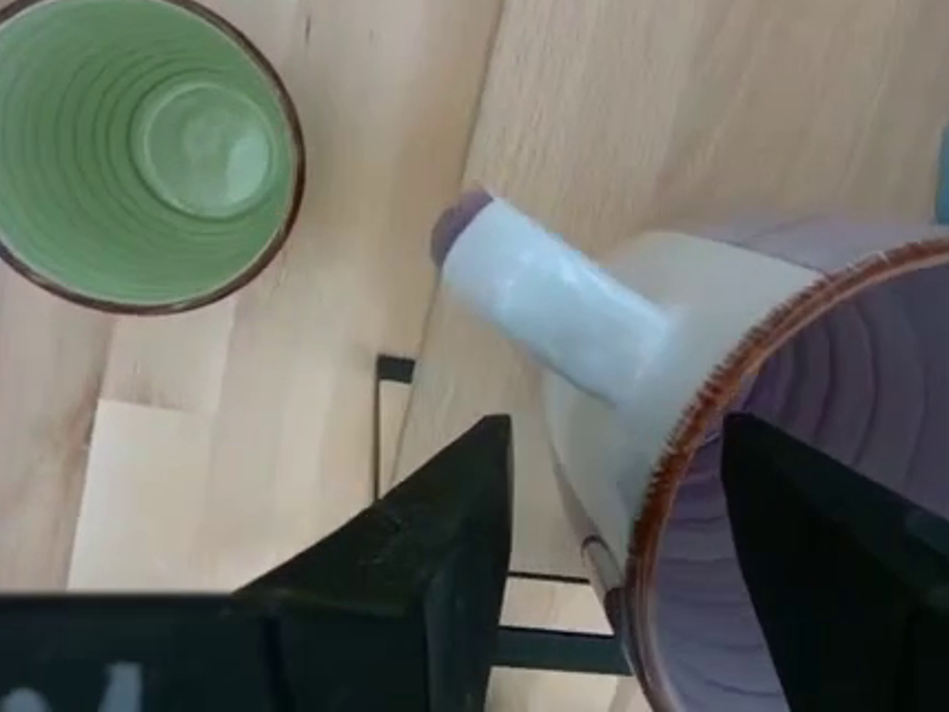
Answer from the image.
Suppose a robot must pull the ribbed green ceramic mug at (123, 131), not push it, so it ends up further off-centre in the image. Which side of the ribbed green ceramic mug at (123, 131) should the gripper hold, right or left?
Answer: left
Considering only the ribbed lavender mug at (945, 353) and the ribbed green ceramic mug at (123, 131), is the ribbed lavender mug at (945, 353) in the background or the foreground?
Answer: the foreground
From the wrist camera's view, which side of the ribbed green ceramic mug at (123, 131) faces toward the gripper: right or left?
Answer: right
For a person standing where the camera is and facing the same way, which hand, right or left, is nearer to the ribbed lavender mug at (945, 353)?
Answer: right
